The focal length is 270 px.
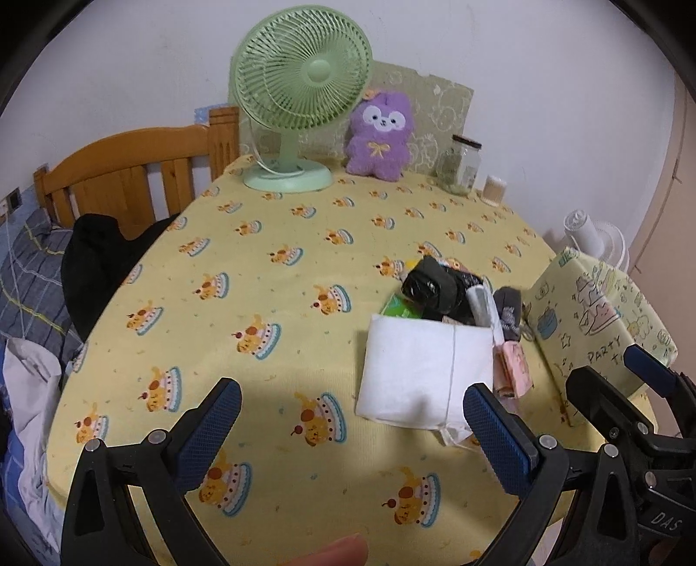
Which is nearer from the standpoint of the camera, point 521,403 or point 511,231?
point 521,403

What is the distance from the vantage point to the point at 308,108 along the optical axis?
0.989ft

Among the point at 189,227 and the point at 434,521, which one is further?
the point at 189,227

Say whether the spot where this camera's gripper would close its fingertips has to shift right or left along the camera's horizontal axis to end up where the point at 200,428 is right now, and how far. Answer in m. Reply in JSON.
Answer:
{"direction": "left", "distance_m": 0.049}

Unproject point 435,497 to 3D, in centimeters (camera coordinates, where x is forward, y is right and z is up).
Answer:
(13.1, 5.4, -12.2)

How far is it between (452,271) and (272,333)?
163 mm

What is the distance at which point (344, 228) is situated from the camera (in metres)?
0.348

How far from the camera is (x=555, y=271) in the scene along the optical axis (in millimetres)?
220

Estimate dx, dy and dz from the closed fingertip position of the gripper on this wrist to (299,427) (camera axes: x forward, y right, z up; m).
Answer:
(0.026, -0.032, -0.044)

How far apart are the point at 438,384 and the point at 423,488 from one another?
70 millimetres

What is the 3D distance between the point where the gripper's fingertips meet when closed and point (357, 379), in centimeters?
6.3

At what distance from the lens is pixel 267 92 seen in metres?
0.256

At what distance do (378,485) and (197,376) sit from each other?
5.65 inches

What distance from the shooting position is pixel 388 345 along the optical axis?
0.544ft

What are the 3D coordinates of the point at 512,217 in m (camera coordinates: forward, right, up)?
(0.538, 0.390, 0.210)

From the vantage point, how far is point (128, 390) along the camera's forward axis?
0.142 meters

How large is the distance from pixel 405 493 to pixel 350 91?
48.6 centimetres

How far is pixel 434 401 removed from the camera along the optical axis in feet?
0.498

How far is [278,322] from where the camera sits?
0.217m

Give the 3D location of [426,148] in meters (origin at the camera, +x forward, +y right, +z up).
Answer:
(0.582, 0.195, 0.397)

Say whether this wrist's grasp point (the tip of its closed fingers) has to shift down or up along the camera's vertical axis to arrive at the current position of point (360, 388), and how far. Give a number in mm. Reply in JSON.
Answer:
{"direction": "down", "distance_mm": 25}

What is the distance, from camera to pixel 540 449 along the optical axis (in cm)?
5.7

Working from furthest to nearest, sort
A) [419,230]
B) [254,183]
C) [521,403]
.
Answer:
[254,183]
[419,230]
[521,403]

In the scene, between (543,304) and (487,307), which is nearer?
(487,307)

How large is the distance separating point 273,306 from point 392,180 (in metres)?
0.439

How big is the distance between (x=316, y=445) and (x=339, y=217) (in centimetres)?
30.8

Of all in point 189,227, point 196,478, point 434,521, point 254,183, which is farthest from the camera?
point 254,183
